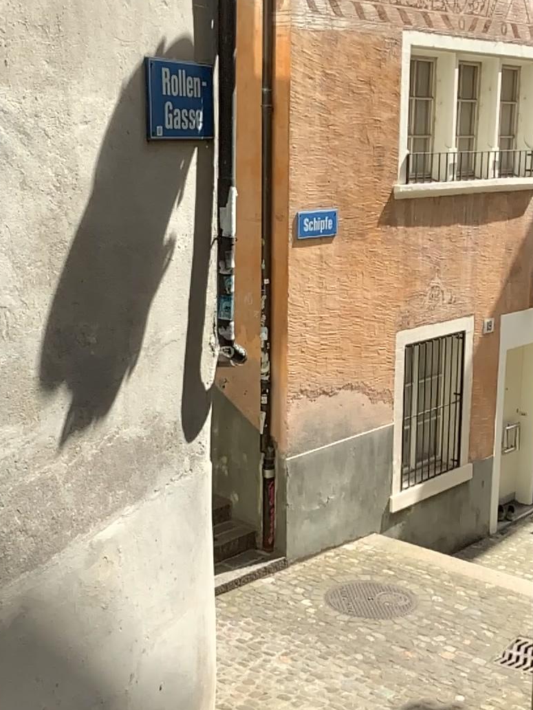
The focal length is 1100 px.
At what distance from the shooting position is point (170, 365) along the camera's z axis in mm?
4586

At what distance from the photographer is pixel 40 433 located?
12.5 ft

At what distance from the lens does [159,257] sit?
4359 mm

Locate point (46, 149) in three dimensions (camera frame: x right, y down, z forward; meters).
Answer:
(-0.72, -0.67, 3.64)

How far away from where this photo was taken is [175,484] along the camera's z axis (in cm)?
473

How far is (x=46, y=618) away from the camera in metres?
3.97

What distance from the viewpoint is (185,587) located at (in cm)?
486

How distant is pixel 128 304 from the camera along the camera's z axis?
4.19 meters

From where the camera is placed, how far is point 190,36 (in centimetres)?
438

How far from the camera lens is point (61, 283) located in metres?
3.83
